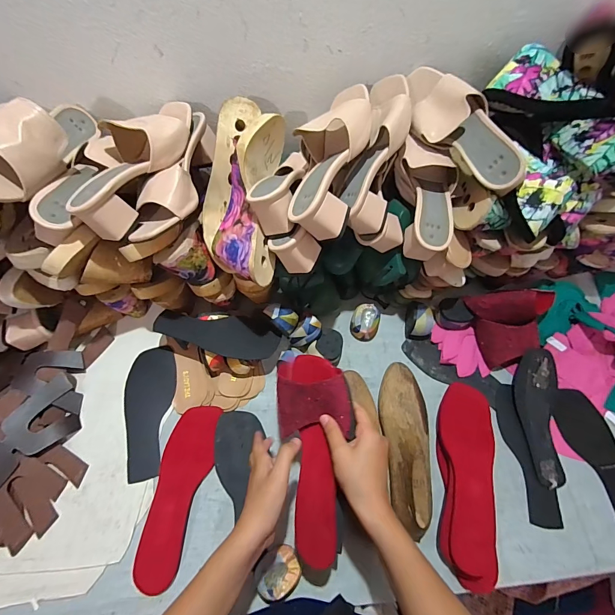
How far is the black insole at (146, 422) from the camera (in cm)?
56.0
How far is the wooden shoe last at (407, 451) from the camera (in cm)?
51.2
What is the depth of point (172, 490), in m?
0.49
